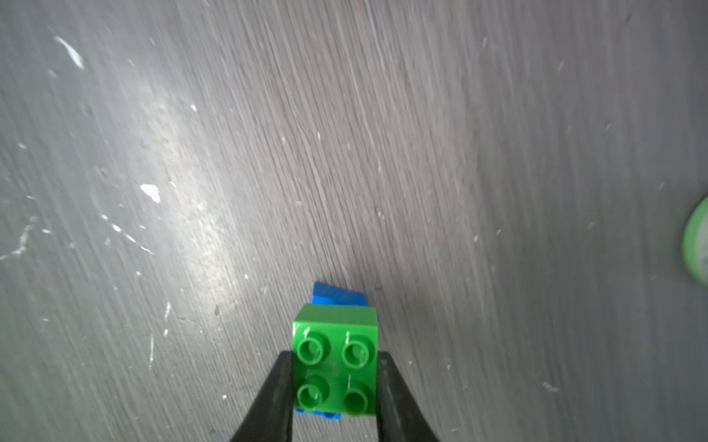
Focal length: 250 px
Prompt: Using depth, how far is the spot at [425, 270] from the spot at [475, 268], in cm?
Response: 3.2

Prompt: Find the real distance, not the image one, between the spot at [437, 242] and the spot at [590, 72]. (in cm)
Response: 12.5

Prompt: What's the depth to the spot at [111, 420], in cm?
Response: 15.6

